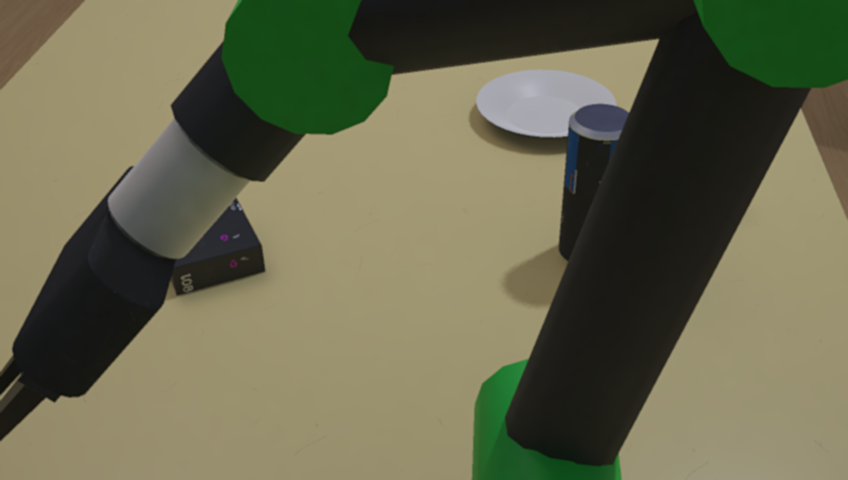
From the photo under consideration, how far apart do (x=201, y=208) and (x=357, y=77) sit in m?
0.094

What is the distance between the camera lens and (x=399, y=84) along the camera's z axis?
1.109 m

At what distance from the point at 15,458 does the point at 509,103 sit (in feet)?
2.002

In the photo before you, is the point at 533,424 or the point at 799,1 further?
the point at 533,424

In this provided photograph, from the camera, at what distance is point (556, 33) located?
0.342 meters

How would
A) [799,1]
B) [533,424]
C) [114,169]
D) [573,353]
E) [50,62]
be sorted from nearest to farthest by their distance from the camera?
[799,1] → [573,353] → [533,424] → [114,169] → [50,62]

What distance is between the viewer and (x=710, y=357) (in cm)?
74.6

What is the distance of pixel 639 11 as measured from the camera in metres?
0.321

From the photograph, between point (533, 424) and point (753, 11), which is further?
point (533, 424)

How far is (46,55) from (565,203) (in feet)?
2.312

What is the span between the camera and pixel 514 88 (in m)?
1.073

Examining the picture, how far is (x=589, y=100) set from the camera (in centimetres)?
105.1

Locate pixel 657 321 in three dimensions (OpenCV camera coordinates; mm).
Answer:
(88, 31, 373)

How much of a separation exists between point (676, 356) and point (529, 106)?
39.3cm

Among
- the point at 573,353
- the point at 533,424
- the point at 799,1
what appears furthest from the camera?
the point at 533,424

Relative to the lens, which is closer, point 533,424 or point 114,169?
point 533,424

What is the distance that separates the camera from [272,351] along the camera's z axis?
29.86 inches

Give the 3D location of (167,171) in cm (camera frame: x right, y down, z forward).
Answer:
(-11.0, -2.9, 42.2)

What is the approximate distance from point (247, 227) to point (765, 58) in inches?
23.76

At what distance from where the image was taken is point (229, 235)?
831 mm

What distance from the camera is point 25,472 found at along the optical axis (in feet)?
2.185

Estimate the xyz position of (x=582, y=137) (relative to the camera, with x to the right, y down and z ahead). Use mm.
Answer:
(122, -79, 761)

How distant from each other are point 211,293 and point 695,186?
0.554m
